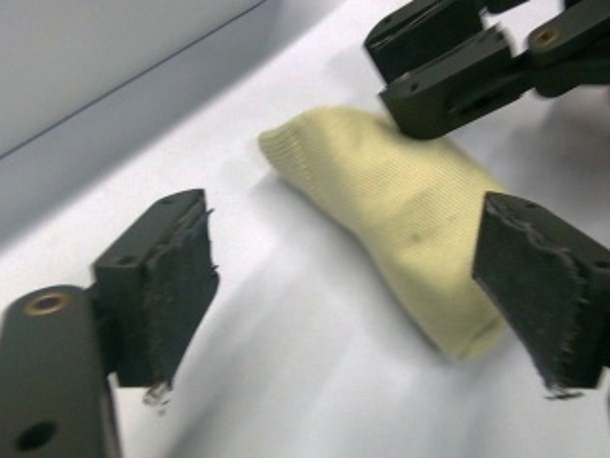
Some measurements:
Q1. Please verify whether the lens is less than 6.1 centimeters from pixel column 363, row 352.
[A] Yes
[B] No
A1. B

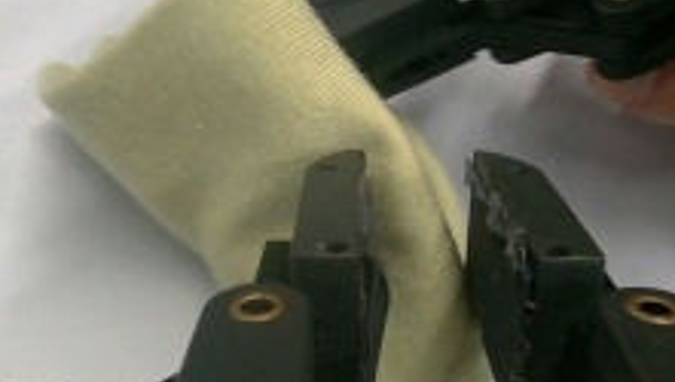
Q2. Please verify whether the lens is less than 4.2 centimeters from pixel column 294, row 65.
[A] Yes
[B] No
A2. B

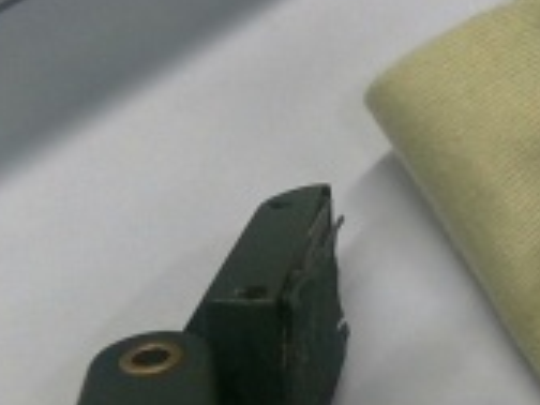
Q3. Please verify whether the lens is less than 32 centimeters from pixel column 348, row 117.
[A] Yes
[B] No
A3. A

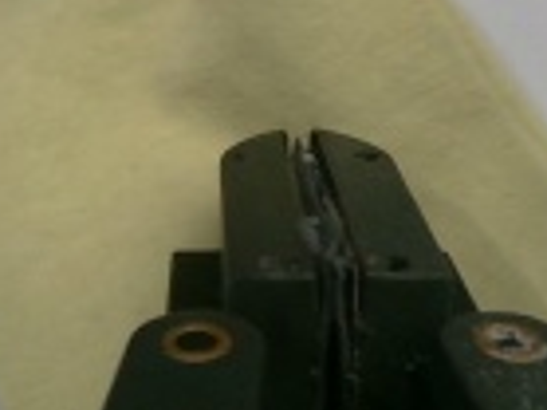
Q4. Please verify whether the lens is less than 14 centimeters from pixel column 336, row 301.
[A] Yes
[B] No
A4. A

